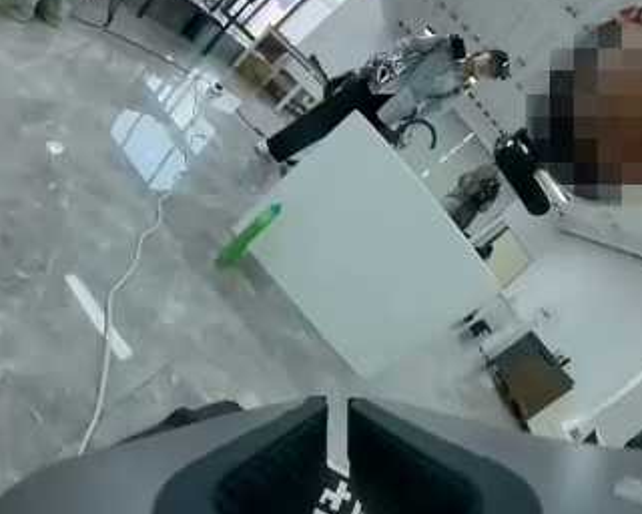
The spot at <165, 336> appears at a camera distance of 21.2 inches.
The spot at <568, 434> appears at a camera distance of 88.3 inches.
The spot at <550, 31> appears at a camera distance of 84.7 inches.
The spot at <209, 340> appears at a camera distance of 24.4 inches.
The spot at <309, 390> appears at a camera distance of 30.1 inches.
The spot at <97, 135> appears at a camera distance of 28.2 inches.
